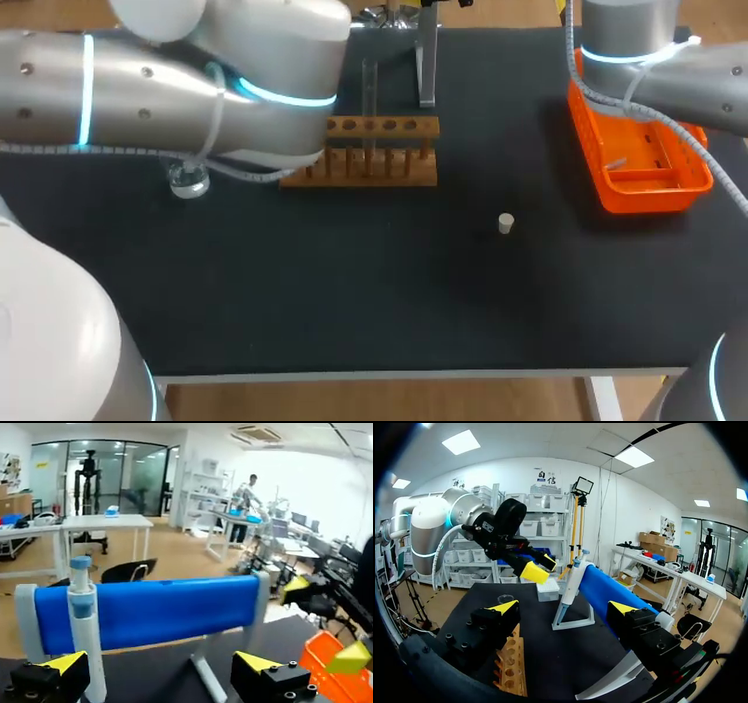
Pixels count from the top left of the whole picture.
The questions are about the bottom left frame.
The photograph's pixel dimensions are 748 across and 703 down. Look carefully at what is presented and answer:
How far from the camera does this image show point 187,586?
20.9cm

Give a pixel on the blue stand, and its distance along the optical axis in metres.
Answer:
(151, 610), 0.192 metres

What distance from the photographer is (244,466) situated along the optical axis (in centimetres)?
477.0

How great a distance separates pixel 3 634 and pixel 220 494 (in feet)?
16.246

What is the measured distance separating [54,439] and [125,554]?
4.339 metres

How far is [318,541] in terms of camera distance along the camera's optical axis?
152.76 inches

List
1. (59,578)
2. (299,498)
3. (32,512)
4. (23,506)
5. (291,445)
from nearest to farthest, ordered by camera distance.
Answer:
(59,578) → (23,506) → (32,512) → (291,445) → (299,498)

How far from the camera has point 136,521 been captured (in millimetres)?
1750

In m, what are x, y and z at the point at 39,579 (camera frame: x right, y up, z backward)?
(-1.697, -0.159, -1.833)

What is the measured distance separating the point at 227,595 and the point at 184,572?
2.412m

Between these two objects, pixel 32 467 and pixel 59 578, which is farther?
pixel 32 467

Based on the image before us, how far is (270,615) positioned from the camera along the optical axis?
2.071m

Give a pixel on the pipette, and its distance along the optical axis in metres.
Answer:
(86, 629), 0.133 metres

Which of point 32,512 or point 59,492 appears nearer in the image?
point 32,512

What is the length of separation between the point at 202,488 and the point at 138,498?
6.801ft

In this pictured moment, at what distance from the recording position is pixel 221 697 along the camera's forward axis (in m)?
0.325

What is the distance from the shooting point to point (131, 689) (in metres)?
0.323

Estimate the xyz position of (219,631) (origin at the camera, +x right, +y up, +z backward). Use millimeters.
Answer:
(42, -84, -236)

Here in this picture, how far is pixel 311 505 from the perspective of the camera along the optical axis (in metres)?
4.591
